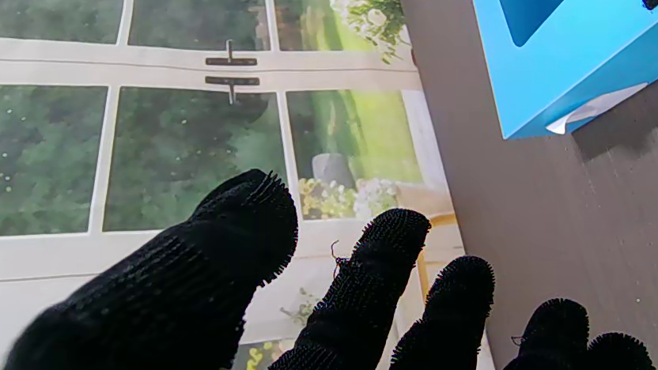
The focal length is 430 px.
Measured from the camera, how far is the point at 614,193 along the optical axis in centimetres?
27.8

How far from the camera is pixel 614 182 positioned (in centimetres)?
27.5

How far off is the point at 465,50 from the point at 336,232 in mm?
257

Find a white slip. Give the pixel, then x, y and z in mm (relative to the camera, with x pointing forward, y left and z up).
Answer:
(598, 107), at (266, -176, 50)

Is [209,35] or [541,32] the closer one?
[541,32]

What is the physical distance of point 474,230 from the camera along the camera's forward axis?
498 millimetres

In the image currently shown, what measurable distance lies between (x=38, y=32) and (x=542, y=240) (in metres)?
0.63

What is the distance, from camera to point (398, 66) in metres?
0.65

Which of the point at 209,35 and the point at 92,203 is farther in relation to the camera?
the point at 209,35

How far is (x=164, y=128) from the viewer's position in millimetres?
540

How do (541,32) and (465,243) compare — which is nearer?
(541,32)

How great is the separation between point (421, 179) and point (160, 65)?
1.214 feet

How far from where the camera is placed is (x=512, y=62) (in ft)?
0.94

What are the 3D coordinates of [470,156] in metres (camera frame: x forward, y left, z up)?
(0.490, -0.166, 0.033)

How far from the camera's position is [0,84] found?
52.3 centimetres

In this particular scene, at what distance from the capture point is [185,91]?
56.8 cm

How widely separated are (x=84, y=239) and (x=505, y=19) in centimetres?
44.5

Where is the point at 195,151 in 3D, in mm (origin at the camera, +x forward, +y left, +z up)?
(533, 157, 40)
